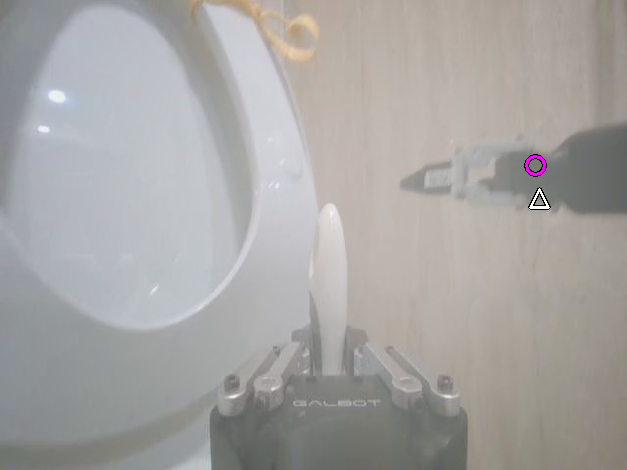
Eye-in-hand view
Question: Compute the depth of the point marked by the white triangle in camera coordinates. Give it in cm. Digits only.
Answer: 25.8

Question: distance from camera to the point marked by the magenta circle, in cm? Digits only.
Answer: 25.1

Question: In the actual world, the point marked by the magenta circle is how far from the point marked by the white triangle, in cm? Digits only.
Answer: 2.2

